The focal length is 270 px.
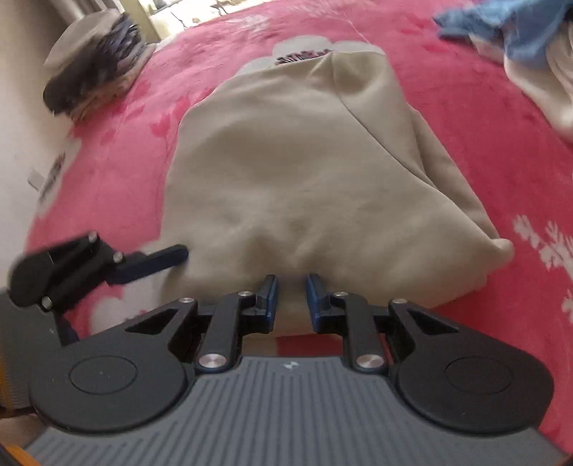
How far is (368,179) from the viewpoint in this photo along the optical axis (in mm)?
169

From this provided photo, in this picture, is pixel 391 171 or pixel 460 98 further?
pixel 460 98

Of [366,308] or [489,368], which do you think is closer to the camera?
[489,368]

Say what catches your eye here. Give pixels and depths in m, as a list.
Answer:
- rough rectangle (304, 172): 0.186 m

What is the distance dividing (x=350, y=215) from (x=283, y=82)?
6.33 inches

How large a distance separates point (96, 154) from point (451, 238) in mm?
526

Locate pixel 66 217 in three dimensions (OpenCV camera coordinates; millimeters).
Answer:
(-369, -9, 324)

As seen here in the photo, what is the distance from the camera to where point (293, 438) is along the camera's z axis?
0.036 meters

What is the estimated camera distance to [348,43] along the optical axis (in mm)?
367

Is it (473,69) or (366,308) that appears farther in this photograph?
(473,69)

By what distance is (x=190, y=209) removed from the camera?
0.651 ft

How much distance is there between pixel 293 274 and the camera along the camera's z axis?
144 mm

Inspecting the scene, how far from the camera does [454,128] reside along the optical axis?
9.21 inches

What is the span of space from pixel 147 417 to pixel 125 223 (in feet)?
0.974

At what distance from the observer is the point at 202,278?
0.146 metres

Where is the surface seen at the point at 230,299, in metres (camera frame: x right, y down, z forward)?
(-0.021, 0.027, 0.088)

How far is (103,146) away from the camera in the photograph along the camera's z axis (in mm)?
388

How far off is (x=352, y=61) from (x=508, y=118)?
0.675 ft
